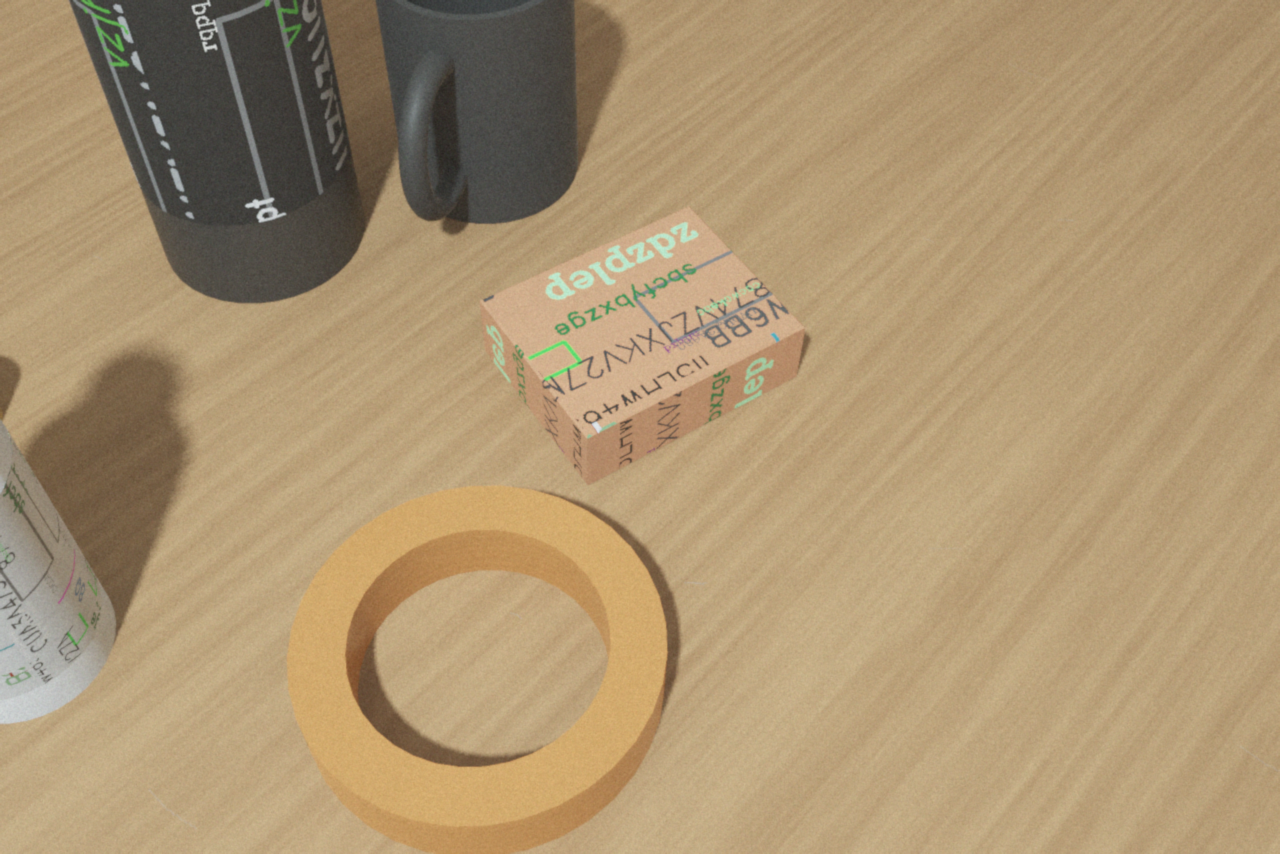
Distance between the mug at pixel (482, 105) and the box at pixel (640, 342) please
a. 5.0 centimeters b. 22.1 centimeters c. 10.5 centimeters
c
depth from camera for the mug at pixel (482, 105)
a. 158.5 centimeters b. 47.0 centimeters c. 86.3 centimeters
b
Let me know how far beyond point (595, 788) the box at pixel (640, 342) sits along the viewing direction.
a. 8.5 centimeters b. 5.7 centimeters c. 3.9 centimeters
a
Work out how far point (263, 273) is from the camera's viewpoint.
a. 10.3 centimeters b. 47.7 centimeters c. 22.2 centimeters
b
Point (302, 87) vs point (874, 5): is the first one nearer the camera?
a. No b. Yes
b
